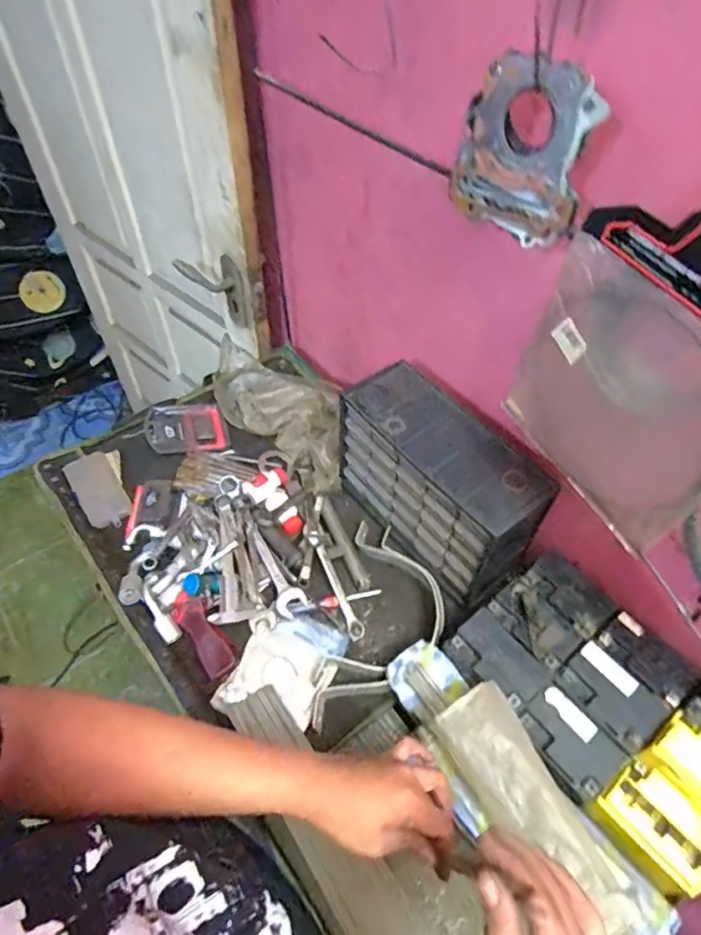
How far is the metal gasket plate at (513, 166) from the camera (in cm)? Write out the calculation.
Opposite edges: (580, 67), (521, 247)
Physical size parallel to the image plane ≈ 16.3 cm
Size in the image = √((580 - 521)² + (247 - 67)²) = 189 px
Focal length ≈ 550 px
Depth = focal length · physical size / size in the image = 550 · 16.3 / 189 = 47.4 cm
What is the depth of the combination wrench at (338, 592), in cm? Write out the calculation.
Opposite edges: (313, 530), (360, 639)
Physical size parallel to the image plane ≈ 17.3 cm
Size in the image = √((360 - 313)² + (639 - 530)²) = 119 px
Depth = focal length · physical size / size in the image = 550 · 17.3 / 119 = 80.0 cm
